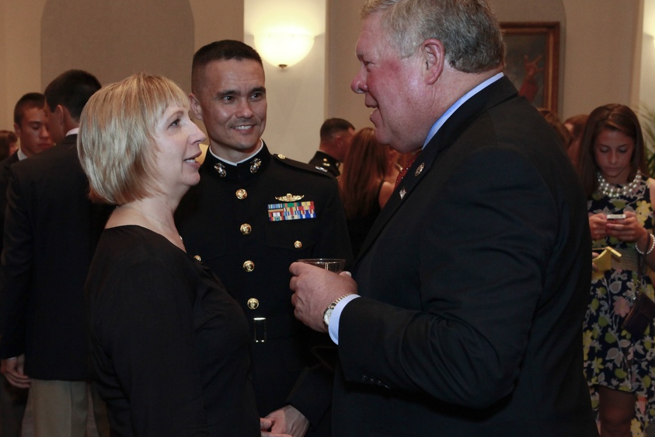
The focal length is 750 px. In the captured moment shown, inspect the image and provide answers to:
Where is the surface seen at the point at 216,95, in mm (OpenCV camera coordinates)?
(-358, -397, 2397)

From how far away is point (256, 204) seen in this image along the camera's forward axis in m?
2.38

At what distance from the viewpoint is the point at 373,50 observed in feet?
5.18

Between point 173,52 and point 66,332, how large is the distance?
485cm

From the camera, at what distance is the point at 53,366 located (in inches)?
125

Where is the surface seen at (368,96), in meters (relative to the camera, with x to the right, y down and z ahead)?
(0.09, -0.27, 1.67)

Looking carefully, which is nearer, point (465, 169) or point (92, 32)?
point (465, 169)

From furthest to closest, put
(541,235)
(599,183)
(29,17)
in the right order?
(29,17)
(599,183)
(541,235)

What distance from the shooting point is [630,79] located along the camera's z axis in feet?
23.6

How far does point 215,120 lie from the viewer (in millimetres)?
2375

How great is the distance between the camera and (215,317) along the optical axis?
5.59 ft

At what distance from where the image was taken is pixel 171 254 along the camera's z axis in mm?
1626

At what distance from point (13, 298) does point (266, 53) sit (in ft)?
13.8

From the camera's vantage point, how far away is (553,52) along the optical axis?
24.0 ft

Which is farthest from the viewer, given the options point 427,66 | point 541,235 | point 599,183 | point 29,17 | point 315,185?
point 29,17

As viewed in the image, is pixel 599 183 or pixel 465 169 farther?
pixel 599 183

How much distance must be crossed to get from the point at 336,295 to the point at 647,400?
2495mm

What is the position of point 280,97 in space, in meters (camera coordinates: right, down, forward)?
(-0.44, -1.13, 6.97)

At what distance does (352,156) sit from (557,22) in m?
3.58

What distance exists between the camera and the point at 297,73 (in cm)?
700

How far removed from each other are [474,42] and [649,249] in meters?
2.26

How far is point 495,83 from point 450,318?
545mm

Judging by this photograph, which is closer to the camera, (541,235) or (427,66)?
(541,235)
